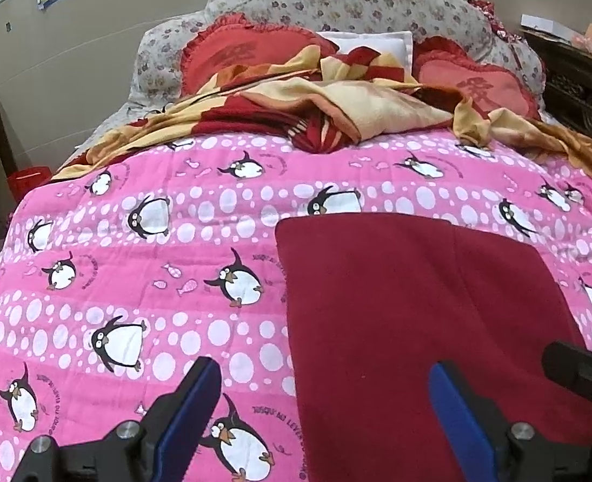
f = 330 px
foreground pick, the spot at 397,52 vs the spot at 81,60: spot at 397,52
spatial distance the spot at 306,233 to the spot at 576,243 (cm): 33.9
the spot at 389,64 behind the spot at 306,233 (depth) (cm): 29.0
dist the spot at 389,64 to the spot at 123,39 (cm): 108.2
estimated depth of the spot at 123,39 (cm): 100.0
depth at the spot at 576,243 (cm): 30.0
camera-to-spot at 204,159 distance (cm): 36.6
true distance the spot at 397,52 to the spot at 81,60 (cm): 121.7
